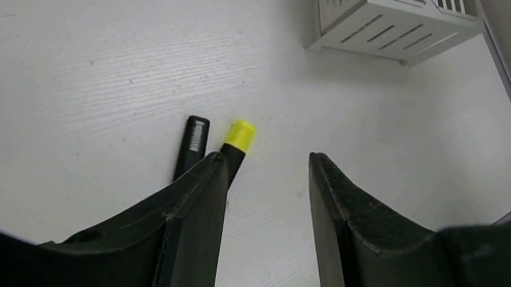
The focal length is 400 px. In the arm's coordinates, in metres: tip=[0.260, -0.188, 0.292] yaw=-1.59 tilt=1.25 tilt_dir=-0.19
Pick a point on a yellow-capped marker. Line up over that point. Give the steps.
Yellow-capped marker: pixel (236, 143)
Going straight down, the gripper lands at: (146, 214)
Error right in the image ≈ 0.085 m
Error up in the image ≈ 0.076 m
Image right, in the arm's axes = (cos(yaw), sin(yaw)) = (cos(-1.59), sin(-1.59)) = (-0.019, -1.000)
Image up, in the arm's axes = (-sin(yaw), cos(yaw)) = (1.000, -0.019)
Move = error right · image right + error up · image up = 0.085 · (-0.019, -1.000) + 0.076 · (1.000, -0.019) = (0.074, -0.086) m
Goal = tip + move = (0.260, -0.188) + (0.074, -0.086) = (0.334, -0.274) m
Distance to move = √(0.074² + (-0.086)²) = 0.113 m
Lined up to begin with (within 0.02 m)? 0.113 ≥ 0.02, so no
